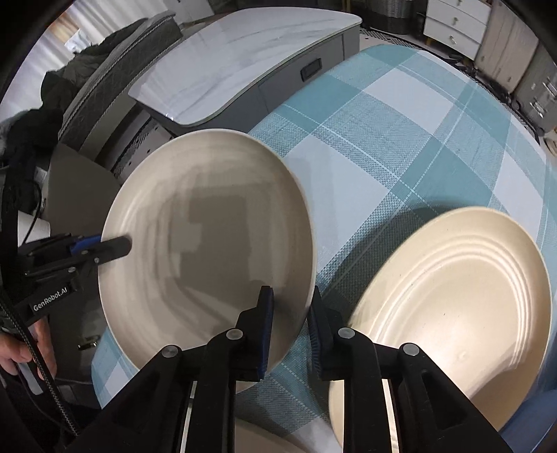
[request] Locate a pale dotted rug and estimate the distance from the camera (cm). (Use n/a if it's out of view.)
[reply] n/a
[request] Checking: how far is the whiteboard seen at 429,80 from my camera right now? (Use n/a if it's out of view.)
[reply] n/a
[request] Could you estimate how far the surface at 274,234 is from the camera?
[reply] I'd estimate 13.7 centimeters.
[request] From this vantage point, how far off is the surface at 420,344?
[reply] I'd estimate 11.1 centimeters.
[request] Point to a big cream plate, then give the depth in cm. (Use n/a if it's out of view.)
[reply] 209,244, 14.6 centimeters
